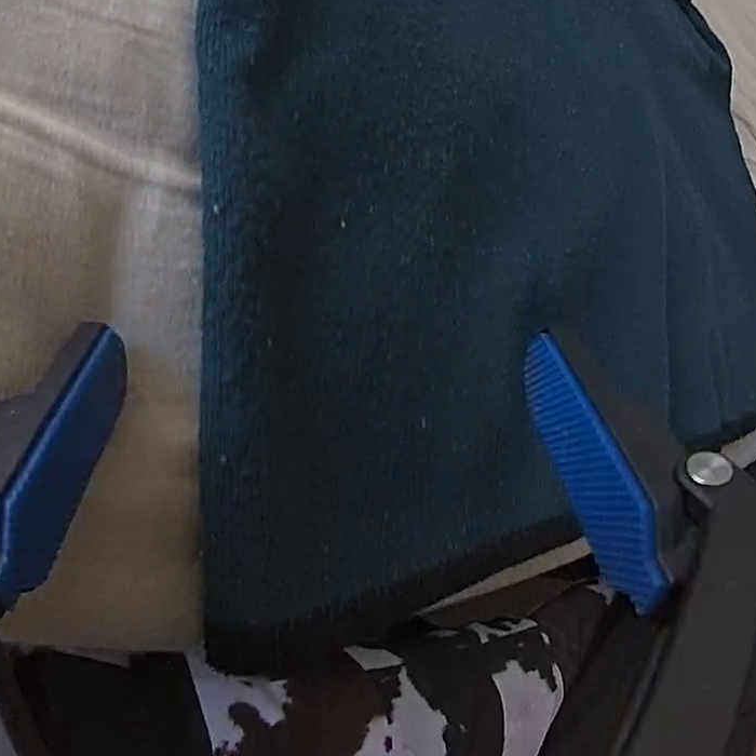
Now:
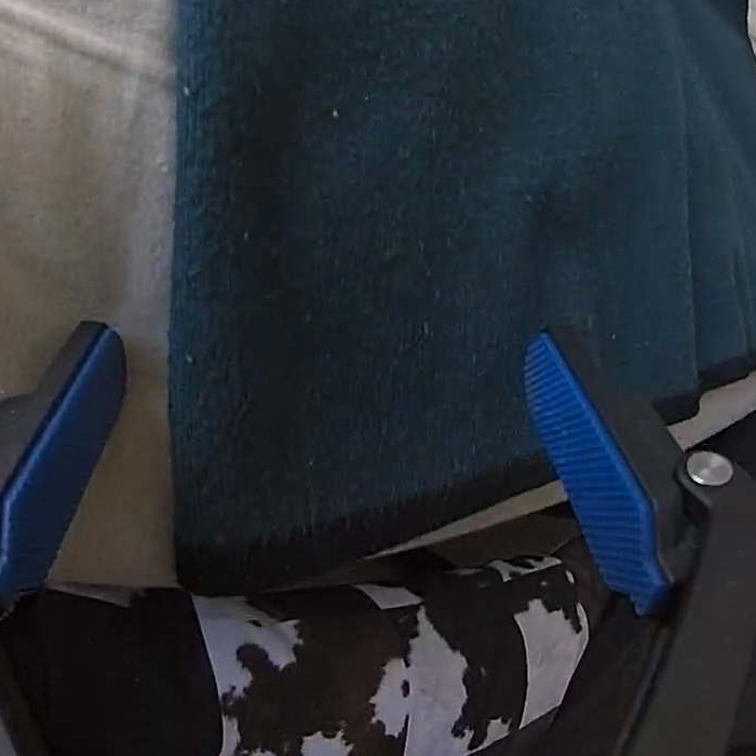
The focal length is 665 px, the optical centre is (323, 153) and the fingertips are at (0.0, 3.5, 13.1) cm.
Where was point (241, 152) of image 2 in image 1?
[265, 269]
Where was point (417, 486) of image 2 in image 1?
[416, 566]
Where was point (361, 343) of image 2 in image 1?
[366, 439]
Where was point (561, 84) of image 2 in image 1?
[550, 181]
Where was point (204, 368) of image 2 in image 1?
[236, 467]
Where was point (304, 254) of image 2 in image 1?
[317, 357]
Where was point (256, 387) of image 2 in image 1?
[275, 480]
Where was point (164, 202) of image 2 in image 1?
[189, 306]
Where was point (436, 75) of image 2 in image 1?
[436, 183]
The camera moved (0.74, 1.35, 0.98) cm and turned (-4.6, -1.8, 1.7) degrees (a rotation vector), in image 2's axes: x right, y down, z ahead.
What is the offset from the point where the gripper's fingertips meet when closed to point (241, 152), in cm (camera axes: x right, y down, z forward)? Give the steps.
In image 1: (265, 269)
Lens distortion: small
Without the rotation = (265, 269) rotated by (4.6, 1.8, -1.7) degrees = (289, 216)
Parallax in y = 216 − 152 = 64 px
Pixels from centre = 216 − 153 = 63 px
Depth = (focal length × move down − pixels from centre × move ahead) / parallax = (665 × 1.35 − 63 × 0.98) / 64 = (897.75 − 61.74) / 64 = 836.01 / 64 = 13.1 cm
Right of the camera = (x − centre x) × depth / focal length = (241 − 323) × 13.1 / 665 = -1.6 cm
Down from the camera = (y − centre y) × depth / focal length = (152 − 153) × 13.1 / 665 = 0.0 cm
Offset = (right, down, depth) − fingertips = (-1.6, 0.0, 13.1) − (0.0, 3.5, 13.1) = (-1.6, -3.5, 0.0) cm
Would the fingertips close on that exact spot? no
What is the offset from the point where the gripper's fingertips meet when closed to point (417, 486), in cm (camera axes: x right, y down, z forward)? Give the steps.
In image 1: (416, 566)
Lens distortion: too large to triangulate
Depth ≈ 13.5 cm
Right of the camera ≈ 2.1 cm
Down from the camera ≈ 7.5 cm
Offset = (right, down, depth) − fingertips = (2.1, 7.5, 13.5) − (0.0, 3.5, 13.1) = (2.1, 4.0, 0.4) cm
Would the fingertips close on that exact spot? no
